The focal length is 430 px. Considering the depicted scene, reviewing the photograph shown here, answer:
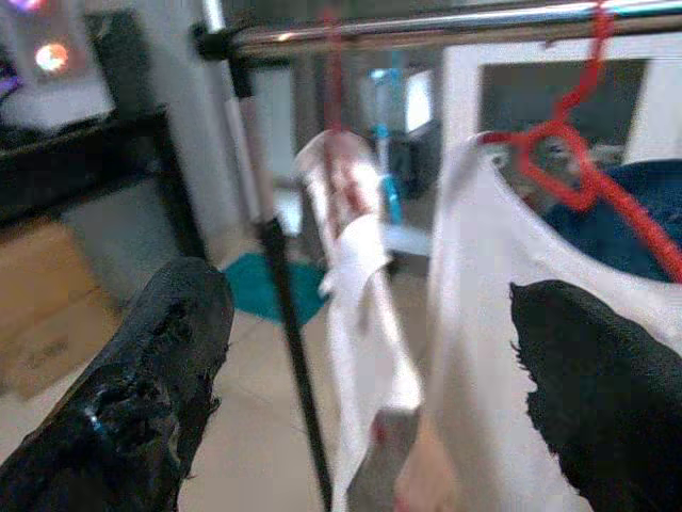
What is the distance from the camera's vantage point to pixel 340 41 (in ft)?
0.905

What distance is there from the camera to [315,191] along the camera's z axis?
441 mm

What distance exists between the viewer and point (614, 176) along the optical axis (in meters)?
0.281

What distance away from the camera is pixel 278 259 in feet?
1.659

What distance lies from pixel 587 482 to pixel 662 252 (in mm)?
200

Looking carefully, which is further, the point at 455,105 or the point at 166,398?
the point at 455,105

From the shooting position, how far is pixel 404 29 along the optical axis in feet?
0.822

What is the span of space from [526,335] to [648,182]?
23.1 cm

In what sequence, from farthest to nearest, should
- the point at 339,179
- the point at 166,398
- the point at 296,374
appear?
the point at 296,374
the point at 339,179
the point at 166,398

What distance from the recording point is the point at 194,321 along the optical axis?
7.8 centimetres

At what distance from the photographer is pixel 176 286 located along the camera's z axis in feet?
0.259

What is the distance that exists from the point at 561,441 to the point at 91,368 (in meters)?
0.084

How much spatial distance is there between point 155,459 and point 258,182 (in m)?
0.409

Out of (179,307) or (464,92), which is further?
(464,92)

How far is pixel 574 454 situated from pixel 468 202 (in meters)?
0.289

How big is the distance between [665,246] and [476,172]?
0.142m

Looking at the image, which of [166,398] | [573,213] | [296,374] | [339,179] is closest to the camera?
[166,398]

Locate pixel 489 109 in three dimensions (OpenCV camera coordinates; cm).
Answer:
(26.6, -25.9, 77.8)

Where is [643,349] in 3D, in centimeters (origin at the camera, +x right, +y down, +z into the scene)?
(4.8, 1.5, 6.9)

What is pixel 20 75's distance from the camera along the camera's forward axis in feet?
3.711

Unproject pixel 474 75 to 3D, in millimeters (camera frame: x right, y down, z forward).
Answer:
(229, -308, 746)

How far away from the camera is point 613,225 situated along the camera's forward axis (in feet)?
0.899

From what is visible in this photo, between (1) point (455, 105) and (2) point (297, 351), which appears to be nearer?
(2) point (297, 351)
